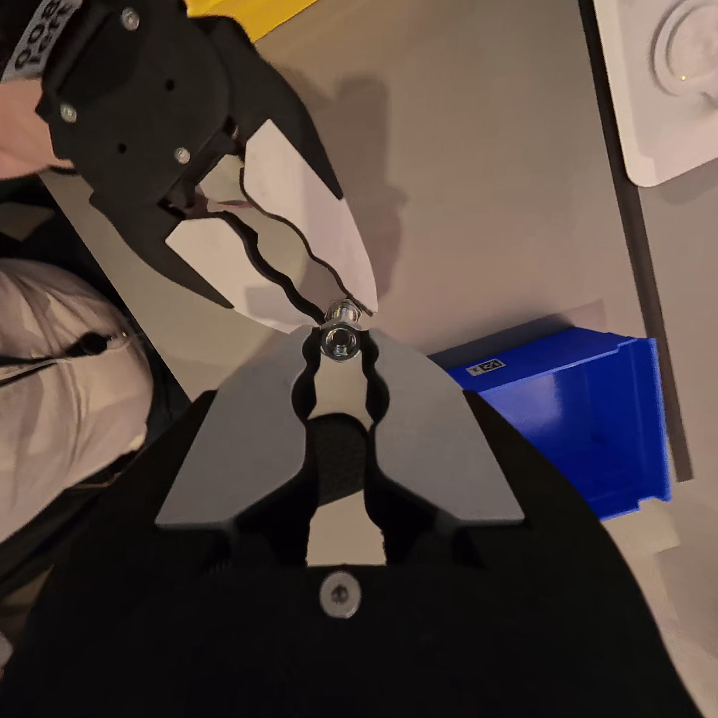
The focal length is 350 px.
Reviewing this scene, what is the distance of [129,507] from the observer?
0.065 meters

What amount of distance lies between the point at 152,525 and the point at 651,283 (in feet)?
1.852

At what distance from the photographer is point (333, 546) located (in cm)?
56.0

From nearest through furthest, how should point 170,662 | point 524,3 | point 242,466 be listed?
point 170,662 → point 242,466 → point 524,3

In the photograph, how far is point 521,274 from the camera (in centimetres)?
43.2

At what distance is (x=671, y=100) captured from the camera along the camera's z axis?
37.4 cm

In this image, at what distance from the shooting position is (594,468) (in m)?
0.484

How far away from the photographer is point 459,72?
0.357 metres

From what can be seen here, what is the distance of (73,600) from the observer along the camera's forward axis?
52mm

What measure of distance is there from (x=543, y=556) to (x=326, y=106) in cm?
42.8

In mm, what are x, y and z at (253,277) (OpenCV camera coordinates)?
(-49, -38, 158)

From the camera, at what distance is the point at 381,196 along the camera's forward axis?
0.393m

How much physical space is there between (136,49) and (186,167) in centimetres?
3.9

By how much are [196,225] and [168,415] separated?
1.820ft

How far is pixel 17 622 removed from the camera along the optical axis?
4.709ft

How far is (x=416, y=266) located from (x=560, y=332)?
203mm

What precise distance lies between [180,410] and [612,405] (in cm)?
64.9

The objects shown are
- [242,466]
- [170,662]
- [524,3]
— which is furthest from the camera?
[524,3]

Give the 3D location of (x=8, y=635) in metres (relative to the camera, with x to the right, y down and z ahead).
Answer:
(-1.456, 1.144, 1.434)

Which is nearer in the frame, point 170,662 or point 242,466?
point 170,662

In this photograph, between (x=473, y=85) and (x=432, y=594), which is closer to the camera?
(x=432, y=594)

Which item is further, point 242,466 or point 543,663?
point 242,466

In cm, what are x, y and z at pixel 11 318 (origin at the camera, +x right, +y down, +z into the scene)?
(-39.0, -4.6, 37.7)
